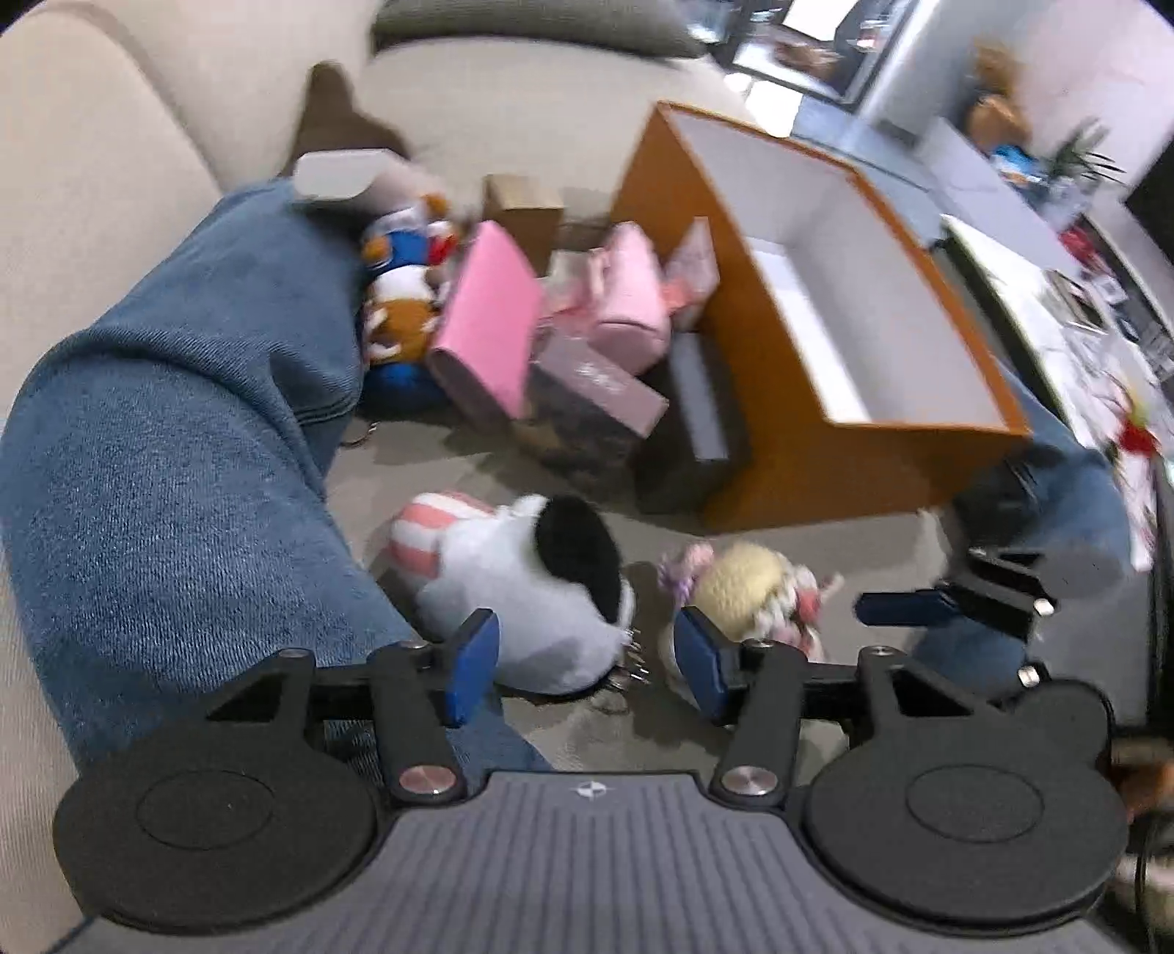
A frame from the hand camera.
Q: In this picture, how far from the camera is the mauve box at pixel (585, 419)? Reply in plain English.
A: Relative to the camera, the mauve box at pixel (585, 419) sits at a depth of 9.9 inches.
Q: In this picture, how far from the camera is the pink pouch at pixel (621, 316)? Reply in plain English.
A: Relative to the camera, the pink pouch at pixel (621, 316) sits at a depth of 10.2 inches.
Q: In this picture, how far from the camera is the duck plush at pixel (540, 561)? Reply in plain English.
A: Relative to the camera, the duck plush at pixel (540, 561) sits at a depth of 8.2 inches.
Q: In this picture, how far from the camera is the orange box at pixel (874, 395)? Reply in plain English.
A: Relative to the camera, the orange box at pixel (874, 395) sits at a depth of 16.7 inches.
Q: Looking at the mauve box at pixel (585, 419), how wide is it? Reply in plain English.
A: The estimated width of the mauve box at pixel (585, 419) is 2.4 inches.
